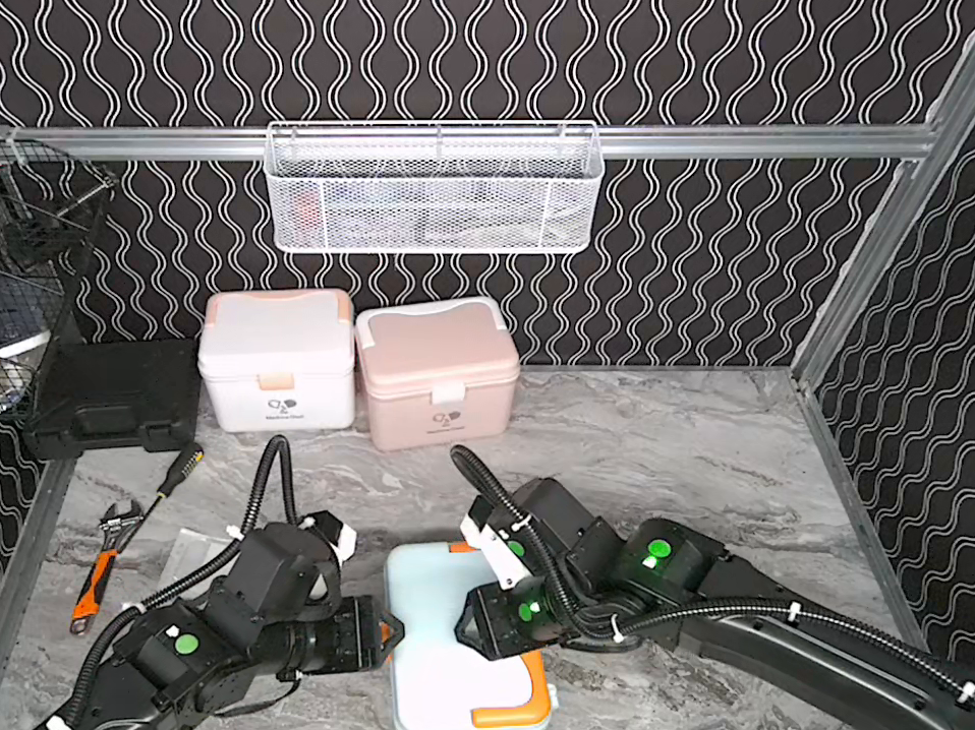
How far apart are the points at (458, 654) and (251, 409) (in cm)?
51.0
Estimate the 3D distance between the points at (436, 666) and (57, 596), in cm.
53.2
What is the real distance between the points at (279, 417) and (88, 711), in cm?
66.3
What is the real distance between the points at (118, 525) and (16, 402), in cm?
27.7
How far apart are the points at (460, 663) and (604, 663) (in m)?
0.251
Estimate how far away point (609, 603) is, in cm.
53.5
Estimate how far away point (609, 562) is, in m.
0.582
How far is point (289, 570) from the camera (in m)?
0.581
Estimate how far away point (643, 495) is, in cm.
108.3
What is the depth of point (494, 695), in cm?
74.3
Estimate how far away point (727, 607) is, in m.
0.485
